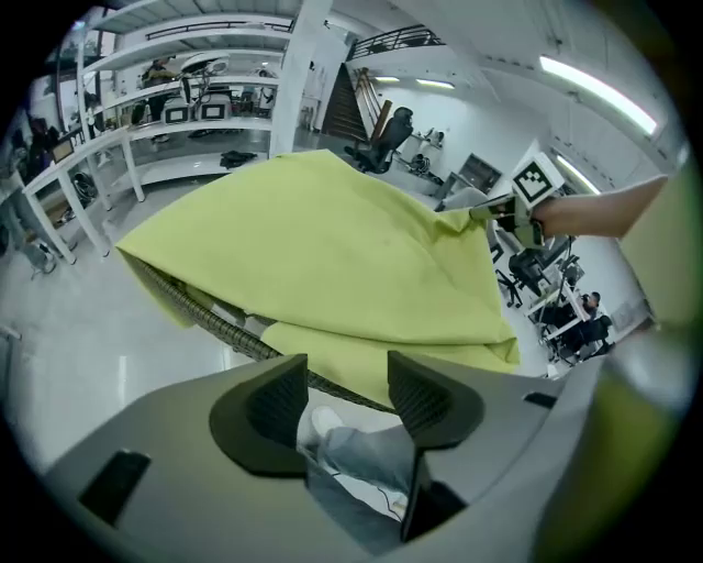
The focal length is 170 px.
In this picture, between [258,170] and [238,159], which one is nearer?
[258,170]

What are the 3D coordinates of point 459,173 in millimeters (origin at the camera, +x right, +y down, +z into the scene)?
(2420, -2244, 2859)

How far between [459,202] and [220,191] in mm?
1271

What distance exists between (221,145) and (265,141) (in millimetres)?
549

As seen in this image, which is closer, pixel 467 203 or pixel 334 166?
pixel 334 166

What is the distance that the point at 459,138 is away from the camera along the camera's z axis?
2.61m

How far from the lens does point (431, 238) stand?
35.2cm

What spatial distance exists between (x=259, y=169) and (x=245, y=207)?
183mm

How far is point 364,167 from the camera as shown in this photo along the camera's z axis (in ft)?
6.70

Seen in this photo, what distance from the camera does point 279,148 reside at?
5.246 ft

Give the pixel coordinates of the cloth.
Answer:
(331, 242)

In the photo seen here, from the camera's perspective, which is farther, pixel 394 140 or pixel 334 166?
pixel 394 140

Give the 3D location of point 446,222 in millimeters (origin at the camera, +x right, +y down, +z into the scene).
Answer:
(221, -120, 332)

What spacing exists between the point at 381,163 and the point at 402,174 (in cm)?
117.8

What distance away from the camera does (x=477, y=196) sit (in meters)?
0.90

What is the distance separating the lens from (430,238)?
353 mm

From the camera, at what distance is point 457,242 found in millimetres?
329

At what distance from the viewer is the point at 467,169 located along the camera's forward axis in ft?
8.85
